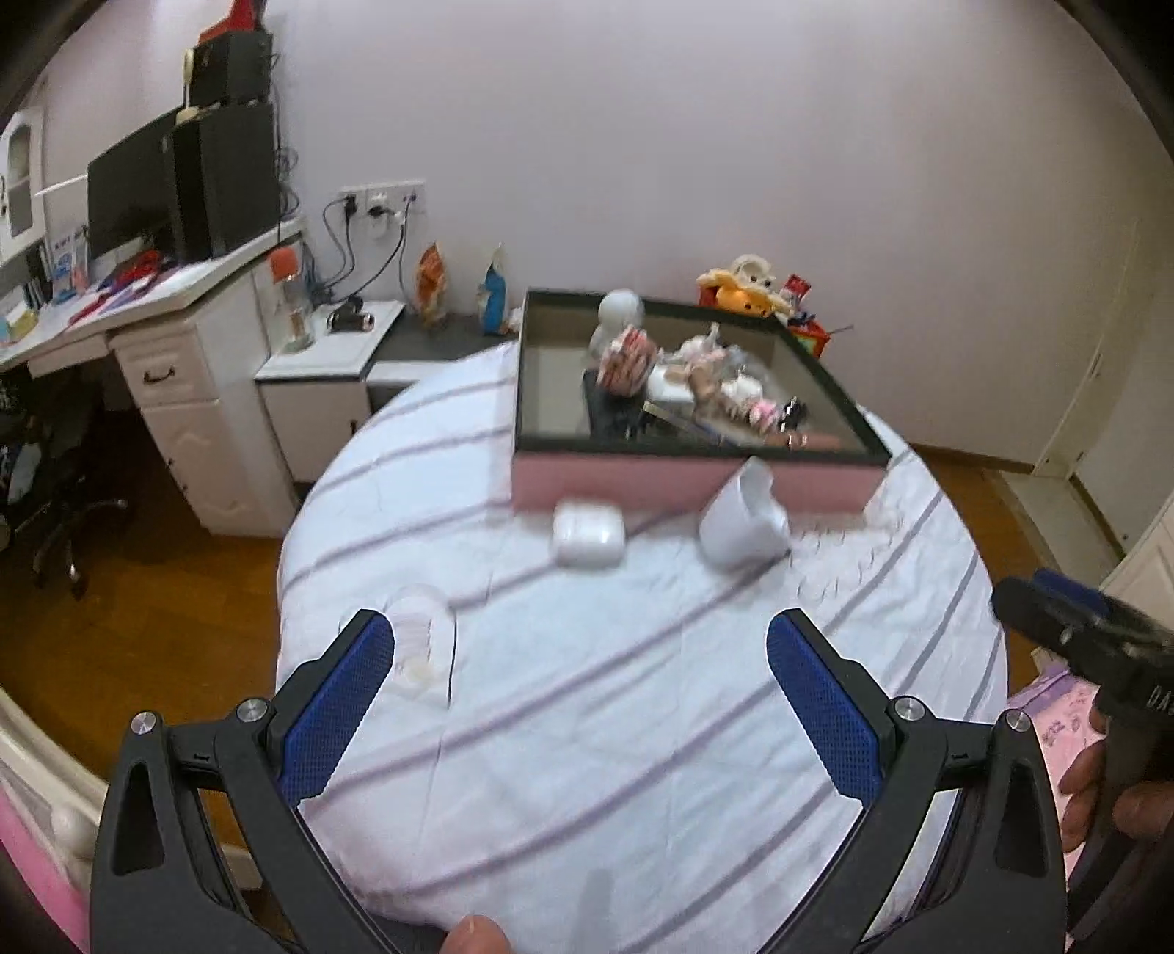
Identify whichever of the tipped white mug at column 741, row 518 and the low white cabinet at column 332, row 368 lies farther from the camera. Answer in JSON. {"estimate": "low white cabinet"}
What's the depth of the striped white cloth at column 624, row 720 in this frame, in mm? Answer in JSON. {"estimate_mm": 195}
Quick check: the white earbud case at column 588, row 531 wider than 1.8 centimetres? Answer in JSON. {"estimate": true}
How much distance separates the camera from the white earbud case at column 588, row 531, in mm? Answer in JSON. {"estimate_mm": 260}
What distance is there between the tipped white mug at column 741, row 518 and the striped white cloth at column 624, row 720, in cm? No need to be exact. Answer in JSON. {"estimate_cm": 13}
